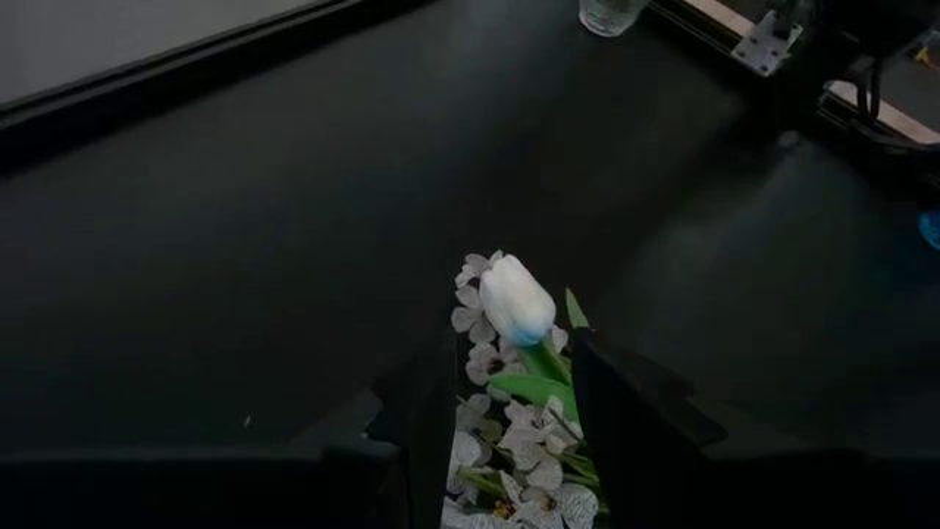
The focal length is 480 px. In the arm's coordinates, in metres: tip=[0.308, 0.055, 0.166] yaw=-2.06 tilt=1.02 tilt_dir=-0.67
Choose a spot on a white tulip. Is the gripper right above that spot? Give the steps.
White tulip: pixel (517, 300)
Spot straight below the gripper: (399, 499)
Gap right in the image ≈ 0.040 m
Gap up in the image ≈ 0.082 m
Image right, in the arm's axes = (cos(yaw), sin(yaw)) = (cos(-2.06), sin(-2.06)) = (-0.470, -0.883)
Image up, in the arm's axes = (-sin(yaw), cos(yaw)) = (0.883, -0.470)
Move = gap right * image right + gap up * image up = 0.040 * (-0.470, -0.883) + 0.082 * (0.883, -0.470) = (0.054, -0.074) m
Target = tip + move = (0.308, 0.055) + (0.054, -0.074) = (0.362, -0.019) m
Length of the move = sqrt(0.054^2 + (-0.074)^2) = 0.092 m
Lined up (within 0.02 m)? 0.092 >= 0.02, so no
